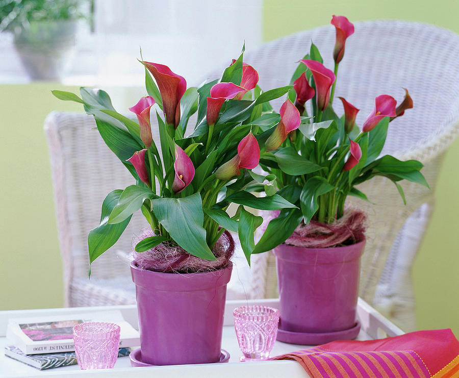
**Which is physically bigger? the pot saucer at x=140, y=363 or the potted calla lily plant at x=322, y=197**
the potted calla lily plant

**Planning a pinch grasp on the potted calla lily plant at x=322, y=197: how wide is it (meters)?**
0.27 m

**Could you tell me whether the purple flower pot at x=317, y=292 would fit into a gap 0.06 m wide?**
no

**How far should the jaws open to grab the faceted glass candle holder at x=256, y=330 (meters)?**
0.06 m

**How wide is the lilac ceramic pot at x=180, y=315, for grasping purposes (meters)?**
0.12 m

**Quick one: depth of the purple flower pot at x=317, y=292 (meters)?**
1.42 m

